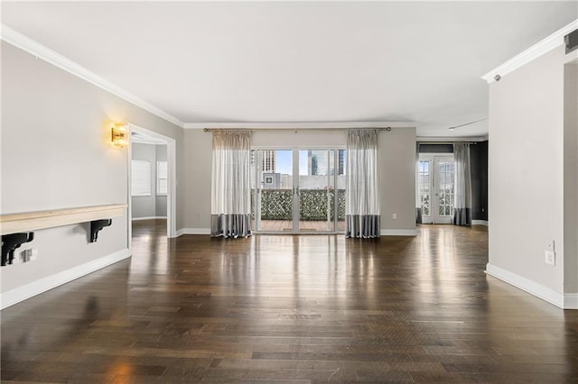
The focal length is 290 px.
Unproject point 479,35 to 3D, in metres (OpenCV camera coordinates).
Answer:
(1.78, -1.46, 2.75)

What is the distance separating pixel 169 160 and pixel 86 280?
343cm

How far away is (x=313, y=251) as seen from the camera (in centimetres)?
498

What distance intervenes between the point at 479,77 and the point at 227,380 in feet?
14.3

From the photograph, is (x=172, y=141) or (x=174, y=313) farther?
(x=172, y=141)

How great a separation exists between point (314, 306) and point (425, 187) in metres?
7.54

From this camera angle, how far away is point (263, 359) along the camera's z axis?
73.9 inches

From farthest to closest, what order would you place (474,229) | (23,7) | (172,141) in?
(474,229) > (172,141) > (23,7)

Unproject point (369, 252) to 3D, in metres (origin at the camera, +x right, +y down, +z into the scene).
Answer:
(1.36, 1.02, 4.94)

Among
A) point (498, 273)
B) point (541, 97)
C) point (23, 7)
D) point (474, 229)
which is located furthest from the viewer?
point (474, 229)

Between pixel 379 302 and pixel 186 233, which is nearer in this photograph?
pixel 379 302

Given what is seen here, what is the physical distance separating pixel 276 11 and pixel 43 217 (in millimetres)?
2792

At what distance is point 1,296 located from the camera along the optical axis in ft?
8.60

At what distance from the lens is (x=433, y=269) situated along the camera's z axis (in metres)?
3.92

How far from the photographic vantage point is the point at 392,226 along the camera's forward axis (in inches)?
262

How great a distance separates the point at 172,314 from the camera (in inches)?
99.5

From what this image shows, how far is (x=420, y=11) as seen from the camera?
237 cm

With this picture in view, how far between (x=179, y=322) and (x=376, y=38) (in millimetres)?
3058

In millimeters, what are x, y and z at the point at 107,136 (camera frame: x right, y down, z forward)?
(-2535, -774, 4105)

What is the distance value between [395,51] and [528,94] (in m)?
1.49

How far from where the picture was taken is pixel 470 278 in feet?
11.6

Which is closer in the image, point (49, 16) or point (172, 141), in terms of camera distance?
point (49, 16)

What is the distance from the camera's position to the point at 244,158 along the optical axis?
6.55m
